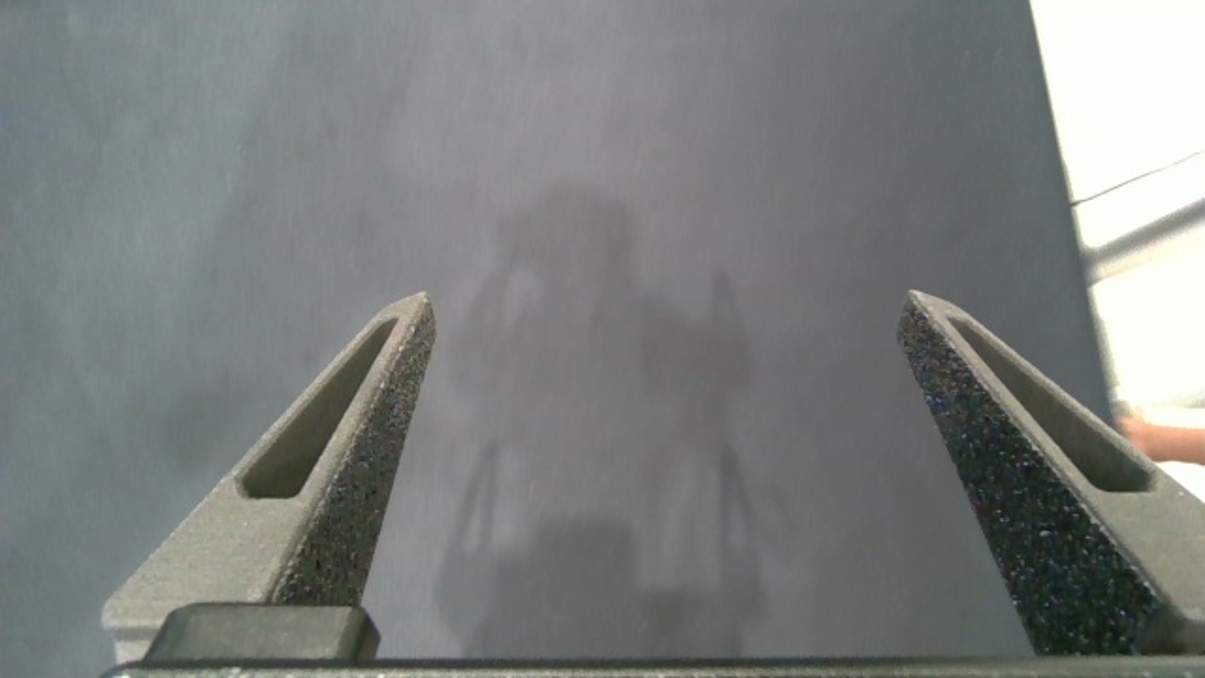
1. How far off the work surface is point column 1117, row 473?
Its height is 18.7cm.
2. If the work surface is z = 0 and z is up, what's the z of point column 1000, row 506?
Its height is 17.4cm.
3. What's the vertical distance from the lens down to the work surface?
The camera is at 26.3cm.
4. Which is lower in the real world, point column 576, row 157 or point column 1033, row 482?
It's point column 576, row 157.
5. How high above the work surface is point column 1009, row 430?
Its height is 18.0cm.
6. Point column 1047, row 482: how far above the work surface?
It's 18.6cm up.
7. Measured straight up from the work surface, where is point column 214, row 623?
Its height is 19.3cm.
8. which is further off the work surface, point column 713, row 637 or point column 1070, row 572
Point column 1070, row 572 is higher.
